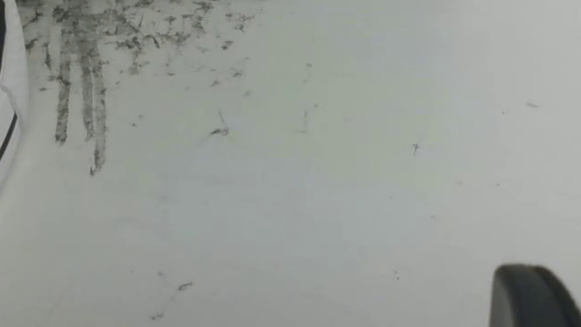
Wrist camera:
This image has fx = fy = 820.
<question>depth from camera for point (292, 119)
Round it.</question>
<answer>32 cm from the camera.</answer>
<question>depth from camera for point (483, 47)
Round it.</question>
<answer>35 cm from the camera.</answer>
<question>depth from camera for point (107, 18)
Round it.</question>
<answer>37 cm from the camera.</answer>
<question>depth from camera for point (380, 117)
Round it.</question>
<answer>32 cm from the camera.</answer>
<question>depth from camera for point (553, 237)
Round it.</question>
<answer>28 cm from the camera.</answer>
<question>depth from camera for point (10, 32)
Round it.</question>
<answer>32 cm from the camera.</answer>
